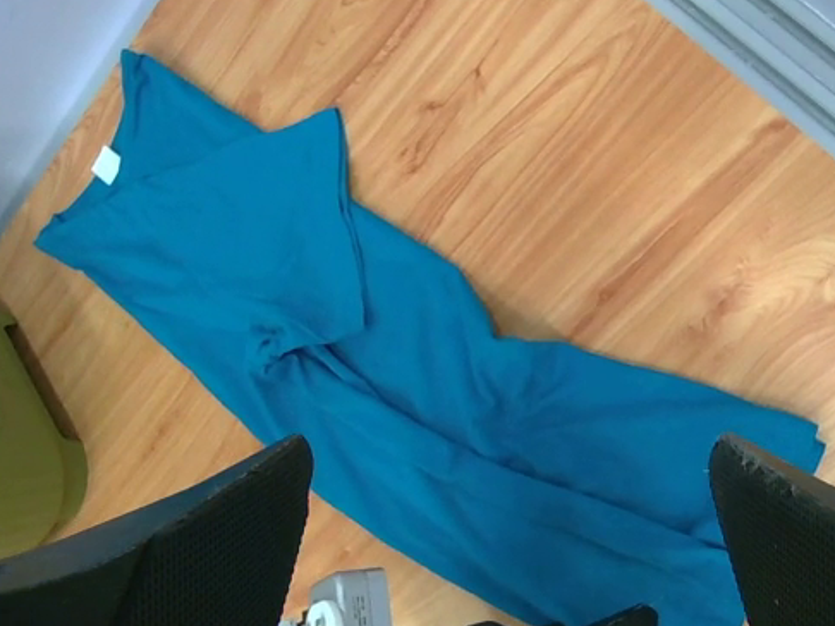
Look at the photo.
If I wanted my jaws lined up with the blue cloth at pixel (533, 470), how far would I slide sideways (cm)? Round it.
1 to the right
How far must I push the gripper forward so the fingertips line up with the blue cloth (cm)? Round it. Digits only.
14
